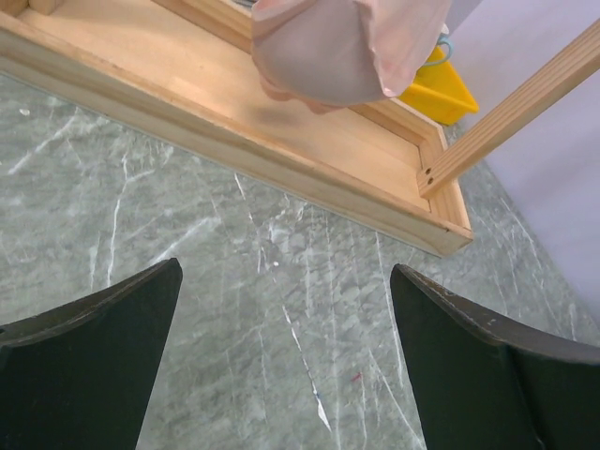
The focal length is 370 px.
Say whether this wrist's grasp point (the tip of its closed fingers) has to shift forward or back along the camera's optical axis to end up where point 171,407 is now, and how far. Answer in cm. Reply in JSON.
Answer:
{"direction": "forward", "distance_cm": 10.6}

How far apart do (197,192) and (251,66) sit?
24.1 cm

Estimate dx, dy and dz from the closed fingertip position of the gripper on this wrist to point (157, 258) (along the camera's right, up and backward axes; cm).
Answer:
(-11.2, -0.8, -15.7)

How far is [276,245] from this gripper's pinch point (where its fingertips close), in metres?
0.227

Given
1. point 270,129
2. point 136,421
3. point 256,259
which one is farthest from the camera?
point 270,129

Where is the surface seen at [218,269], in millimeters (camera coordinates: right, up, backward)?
(-71, -38, -329)

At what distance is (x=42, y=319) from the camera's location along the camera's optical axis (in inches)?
3.38

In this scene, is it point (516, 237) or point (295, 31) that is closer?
point (295, 31)

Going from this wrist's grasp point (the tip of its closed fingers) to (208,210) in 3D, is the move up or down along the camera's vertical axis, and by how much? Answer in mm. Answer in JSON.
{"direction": "up", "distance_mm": 34}

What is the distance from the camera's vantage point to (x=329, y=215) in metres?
0.439

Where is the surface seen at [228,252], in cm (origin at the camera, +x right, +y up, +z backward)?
(-6.6, -2.4, -34.2)

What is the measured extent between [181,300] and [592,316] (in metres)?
0.757

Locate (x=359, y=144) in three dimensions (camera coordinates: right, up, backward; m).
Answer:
(0.090, 0.122, -0.541)

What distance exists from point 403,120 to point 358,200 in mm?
244

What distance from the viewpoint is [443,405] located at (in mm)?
96

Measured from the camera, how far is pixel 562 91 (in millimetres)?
401

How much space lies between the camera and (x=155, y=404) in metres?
0.251

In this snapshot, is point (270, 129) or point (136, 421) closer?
point (136, 421)

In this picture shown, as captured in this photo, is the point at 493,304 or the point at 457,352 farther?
the point at 493,304

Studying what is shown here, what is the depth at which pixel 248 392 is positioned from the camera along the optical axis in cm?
28.7

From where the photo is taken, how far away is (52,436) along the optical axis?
0.078m

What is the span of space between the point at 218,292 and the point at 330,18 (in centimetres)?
23.6

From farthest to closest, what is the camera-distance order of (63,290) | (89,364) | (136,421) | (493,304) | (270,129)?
(493,304)
(270,129)
(63,290)
(136,421)
(89,364)

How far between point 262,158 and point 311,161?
0.168ft

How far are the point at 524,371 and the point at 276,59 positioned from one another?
0.305 m

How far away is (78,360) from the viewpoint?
83mm

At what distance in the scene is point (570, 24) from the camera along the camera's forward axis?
26.50 inches
